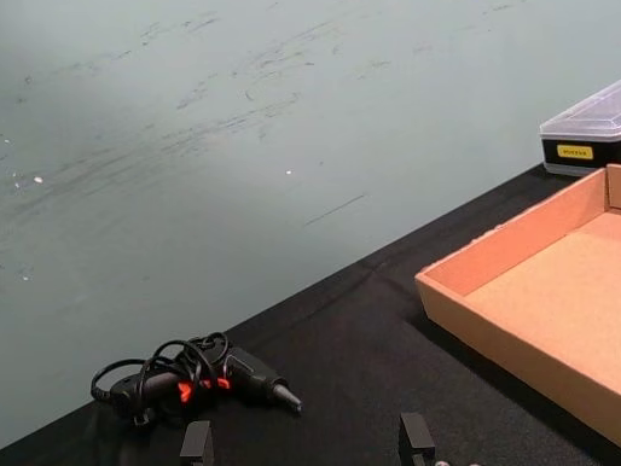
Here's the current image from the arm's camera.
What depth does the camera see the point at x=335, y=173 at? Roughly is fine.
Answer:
about 75 cm
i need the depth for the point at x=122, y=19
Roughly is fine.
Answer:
about 59 cm
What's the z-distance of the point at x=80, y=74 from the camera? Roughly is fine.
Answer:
about 59 cm
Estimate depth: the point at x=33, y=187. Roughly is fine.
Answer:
about 61 cm
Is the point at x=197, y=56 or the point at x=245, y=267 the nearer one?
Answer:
the point at x=197, y=56
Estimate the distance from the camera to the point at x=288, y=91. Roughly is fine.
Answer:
about 69 cm
